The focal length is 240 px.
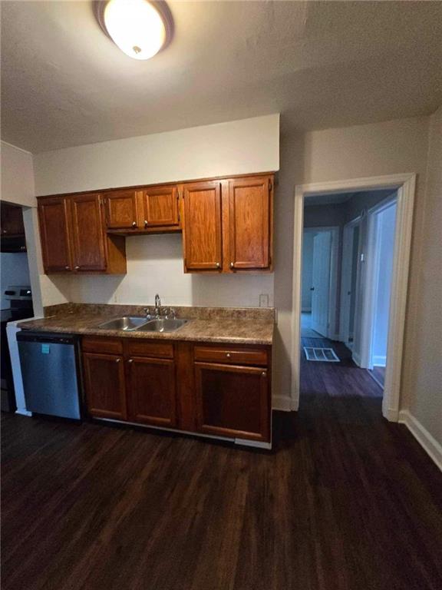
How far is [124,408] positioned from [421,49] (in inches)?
127

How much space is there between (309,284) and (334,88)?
23.2 ft

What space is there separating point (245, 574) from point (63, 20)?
2823 mm

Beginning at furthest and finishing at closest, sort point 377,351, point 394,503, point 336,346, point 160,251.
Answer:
point 336,346
point 377,351
point 160,251
point 394,503

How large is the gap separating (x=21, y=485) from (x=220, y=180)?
2714 mm

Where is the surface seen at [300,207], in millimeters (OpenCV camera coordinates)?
(743, -815, 2252)

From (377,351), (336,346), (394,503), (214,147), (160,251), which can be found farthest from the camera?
(336,346)

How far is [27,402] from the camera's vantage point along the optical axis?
242 centimetres

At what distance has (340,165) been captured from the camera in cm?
217

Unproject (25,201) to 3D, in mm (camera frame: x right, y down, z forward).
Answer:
(-2022, -965, 2490)

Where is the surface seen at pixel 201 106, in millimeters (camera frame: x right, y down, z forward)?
(-147, -1417, 1810)

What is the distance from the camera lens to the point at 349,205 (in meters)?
4.24

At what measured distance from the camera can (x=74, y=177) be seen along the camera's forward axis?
2428mm

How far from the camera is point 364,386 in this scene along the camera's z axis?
292 centimetres

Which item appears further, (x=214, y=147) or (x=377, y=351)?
(x=377, y=351)

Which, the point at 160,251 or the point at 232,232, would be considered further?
the point at 160,251

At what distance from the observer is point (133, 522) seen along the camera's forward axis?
1.42 meters

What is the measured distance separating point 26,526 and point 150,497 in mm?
702

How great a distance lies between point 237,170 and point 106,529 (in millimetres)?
2593

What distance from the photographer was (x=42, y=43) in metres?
1.28

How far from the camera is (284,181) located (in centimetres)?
227

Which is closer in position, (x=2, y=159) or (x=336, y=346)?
(x=2, y=159)

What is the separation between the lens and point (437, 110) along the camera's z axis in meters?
1.88
